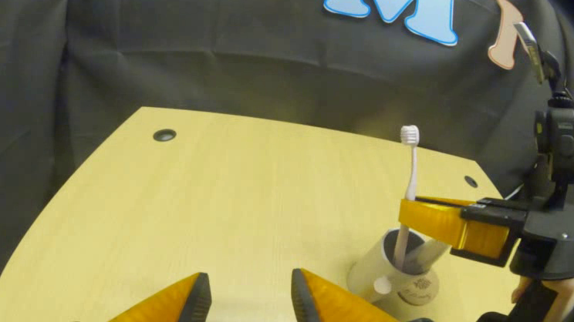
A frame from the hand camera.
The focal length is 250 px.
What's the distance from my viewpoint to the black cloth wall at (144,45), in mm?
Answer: ~621 mm
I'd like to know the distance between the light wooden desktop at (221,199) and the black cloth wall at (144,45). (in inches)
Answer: ~25.7 in
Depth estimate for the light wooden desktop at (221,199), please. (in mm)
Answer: ~419 mm
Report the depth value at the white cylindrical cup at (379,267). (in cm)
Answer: ~25.5 cm
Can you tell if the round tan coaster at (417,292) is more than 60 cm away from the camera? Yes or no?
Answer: No
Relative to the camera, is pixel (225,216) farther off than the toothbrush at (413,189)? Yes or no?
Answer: Yes
